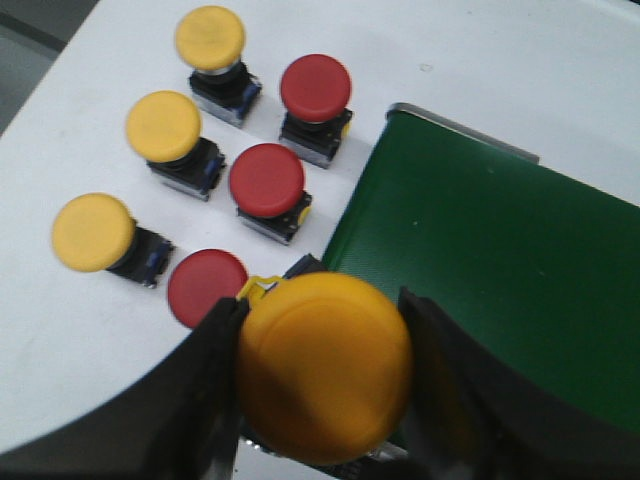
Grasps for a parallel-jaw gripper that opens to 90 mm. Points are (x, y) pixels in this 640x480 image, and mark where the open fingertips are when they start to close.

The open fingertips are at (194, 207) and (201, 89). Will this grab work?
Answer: No

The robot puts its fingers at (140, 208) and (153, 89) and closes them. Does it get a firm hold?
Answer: No

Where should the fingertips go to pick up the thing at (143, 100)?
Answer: [[130, 176], [224, 118]]

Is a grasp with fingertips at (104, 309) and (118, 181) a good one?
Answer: Yes

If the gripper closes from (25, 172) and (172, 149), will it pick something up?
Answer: No

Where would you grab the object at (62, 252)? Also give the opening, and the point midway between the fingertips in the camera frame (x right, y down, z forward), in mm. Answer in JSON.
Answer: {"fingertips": [[81, 296], [145, 194]], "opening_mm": 62, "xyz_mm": [-110, 14, 262]}

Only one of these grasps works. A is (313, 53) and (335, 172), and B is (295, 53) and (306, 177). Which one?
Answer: A

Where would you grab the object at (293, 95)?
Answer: [[263, 112], [365, 112]]

